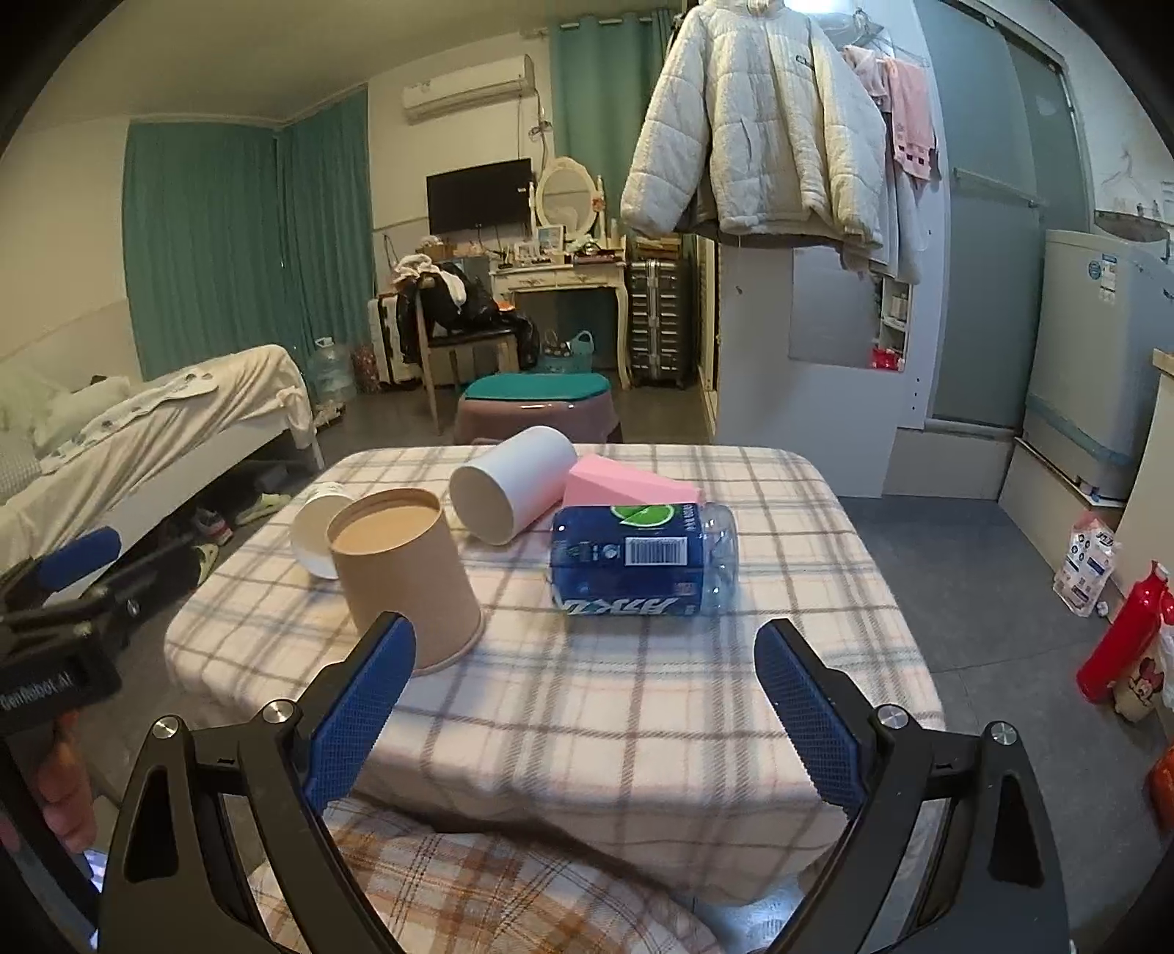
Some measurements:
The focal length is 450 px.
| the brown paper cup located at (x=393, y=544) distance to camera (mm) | 220 |
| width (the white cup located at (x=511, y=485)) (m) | 0.06 |
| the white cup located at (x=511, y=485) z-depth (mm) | 333 |
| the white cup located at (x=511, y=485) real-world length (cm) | 11 |
